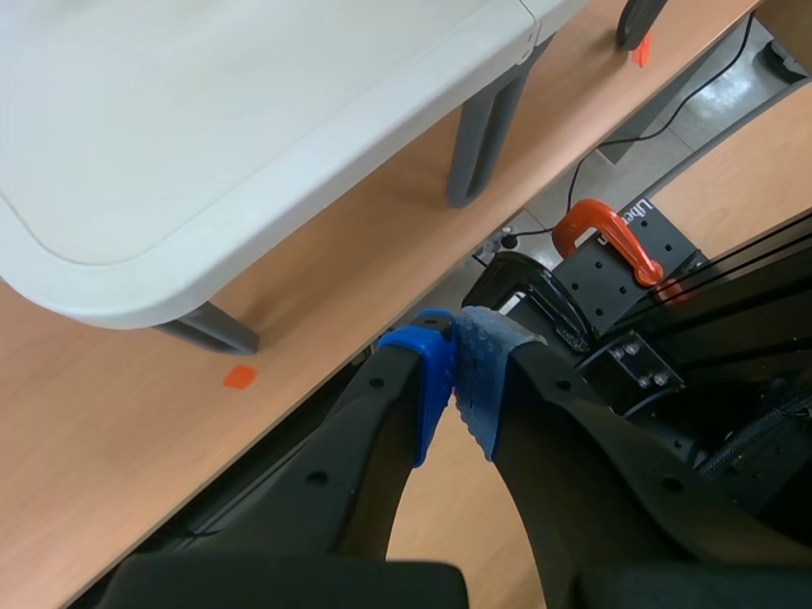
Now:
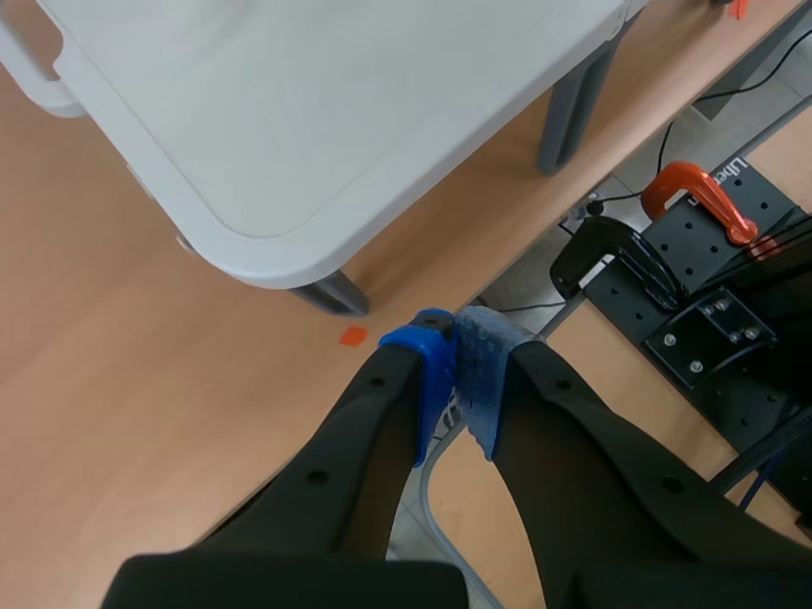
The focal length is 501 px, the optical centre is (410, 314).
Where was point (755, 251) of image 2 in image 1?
[662, 295]
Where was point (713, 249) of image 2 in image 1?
[622, 290]
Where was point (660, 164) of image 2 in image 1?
[570, 201]
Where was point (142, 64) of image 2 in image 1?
out of view
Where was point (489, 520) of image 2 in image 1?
hidden
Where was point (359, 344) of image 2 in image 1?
[247, 386]
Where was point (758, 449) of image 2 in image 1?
hidden
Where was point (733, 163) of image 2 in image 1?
[640, 204]
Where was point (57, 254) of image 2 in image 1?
out of view
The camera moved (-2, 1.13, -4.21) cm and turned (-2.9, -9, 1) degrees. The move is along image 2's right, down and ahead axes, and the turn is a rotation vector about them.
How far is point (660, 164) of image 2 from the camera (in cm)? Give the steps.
Match in image 1: (570, 201)
Lens distortion: small
With the camera's turn undone = (570, 201) rotated by (2.9, 9, -1) degrees = (663, 162)
Disparity in x = 663 - 660 = 3 px, too small to triangulate
Depth by eye ≈ 120.2 cm
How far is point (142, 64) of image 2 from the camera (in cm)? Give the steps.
Match in image 1: out of view, so can't triangulate
Depth by eye ≈ 29.7 cm
